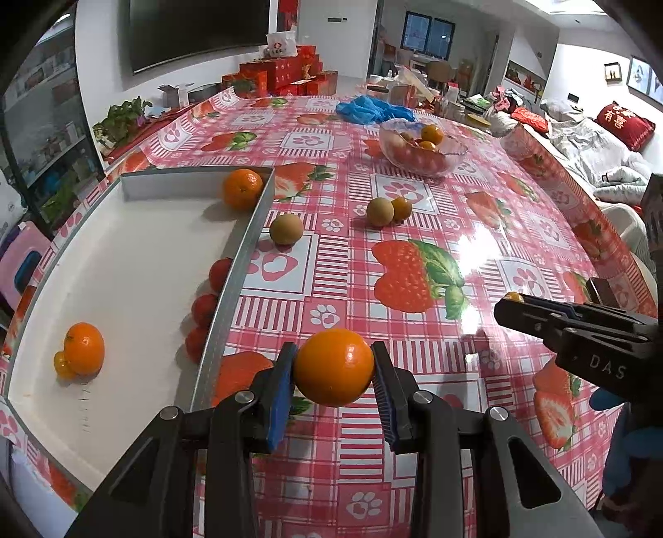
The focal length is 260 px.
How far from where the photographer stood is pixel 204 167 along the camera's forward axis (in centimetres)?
22.3

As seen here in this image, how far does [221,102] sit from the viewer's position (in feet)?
1.477

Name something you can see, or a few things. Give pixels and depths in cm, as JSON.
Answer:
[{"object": "white tray", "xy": [137, 269], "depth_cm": 18.0}, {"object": "blue bag", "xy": [373, 109], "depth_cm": 43.2}, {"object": "orange", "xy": [243, 189], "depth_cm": 20.8}]

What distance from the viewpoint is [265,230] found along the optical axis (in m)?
0.222

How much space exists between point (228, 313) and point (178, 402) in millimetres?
69

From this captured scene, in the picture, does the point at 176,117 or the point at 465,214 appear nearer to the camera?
the point at 465,214

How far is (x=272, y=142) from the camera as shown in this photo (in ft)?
1.112

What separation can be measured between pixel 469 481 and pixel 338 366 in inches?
4.97

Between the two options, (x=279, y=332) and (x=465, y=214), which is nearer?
(x=279, y=332)

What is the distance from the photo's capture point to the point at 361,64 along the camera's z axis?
3.276 metres

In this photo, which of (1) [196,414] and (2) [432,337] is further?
(2) [432,337]

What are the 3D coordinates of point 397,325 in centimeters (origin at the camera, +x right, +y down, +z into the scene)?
(4.5, 3.0, 17.7)

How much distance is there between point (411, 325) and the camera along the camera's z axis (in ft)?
0.579

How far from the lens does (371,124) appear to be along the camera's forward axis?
1.401 ft

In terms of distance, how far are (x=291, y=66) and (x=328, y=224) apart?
2541 mm

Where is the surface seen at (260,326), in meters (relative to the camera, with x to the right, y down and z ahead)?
(-0.050, 0.030, 0.167)

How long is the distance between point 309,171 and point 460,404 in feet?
0.942

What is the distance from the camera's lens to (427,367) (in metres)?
0.158
